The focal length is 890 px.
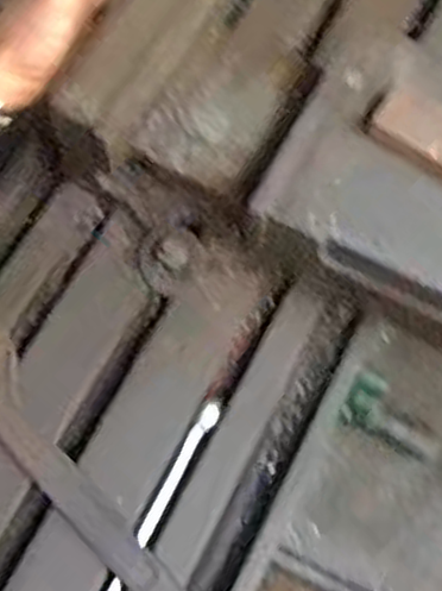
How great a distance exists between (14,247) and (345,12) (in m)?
0.299

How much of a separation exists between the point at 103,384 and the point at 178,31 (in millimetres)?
217

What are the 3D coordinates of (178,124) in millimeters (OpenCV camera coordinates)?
(-25, -104, 534)

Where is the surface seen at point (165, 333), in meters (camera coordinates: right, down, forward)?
(-0.034, 0.023, 0.560)

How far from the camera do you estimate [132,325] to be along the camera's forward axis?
564mm

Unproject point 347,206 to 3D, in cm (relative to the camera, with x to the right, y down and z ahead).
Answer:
(6.8, -4.8, 47.6)

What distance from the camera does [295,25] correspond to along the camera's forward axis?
0.647 meters

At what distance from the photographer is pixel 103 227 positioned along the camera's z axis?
22.97 inches

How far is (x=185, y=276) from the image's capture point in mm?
569

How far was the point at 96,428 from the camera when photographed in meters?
0.541

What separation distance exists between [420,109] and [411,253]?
82 millimetres

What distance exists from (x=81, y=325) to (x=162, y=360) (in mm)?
56

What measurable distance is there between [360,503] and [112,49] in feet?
1.267

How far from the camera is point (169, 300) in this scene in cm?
56.6

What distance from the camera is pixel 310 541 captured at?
677 millimetres

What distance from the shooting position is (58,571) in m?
0.516

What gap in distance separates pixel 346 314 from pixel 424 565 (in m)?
0.225

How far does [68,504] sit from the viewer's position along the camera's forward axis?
1.726 ft
